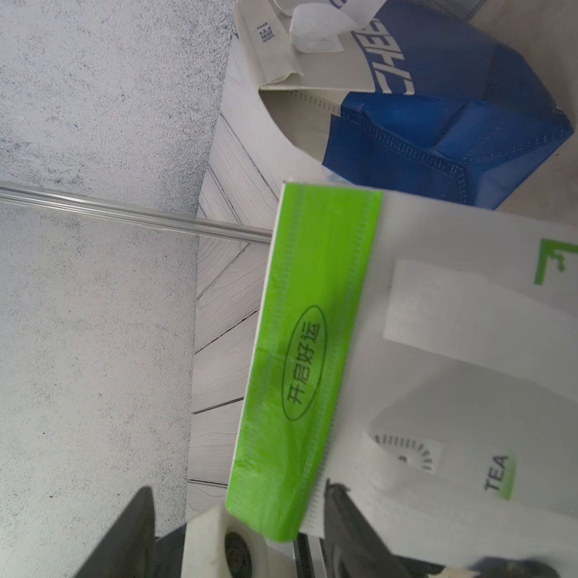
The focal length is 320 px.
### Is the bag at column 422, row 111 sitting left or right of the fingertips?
right

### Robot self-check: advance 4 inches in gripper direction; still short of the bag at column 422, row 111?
Yes

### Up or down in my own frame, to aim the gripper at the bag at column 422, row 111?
Up

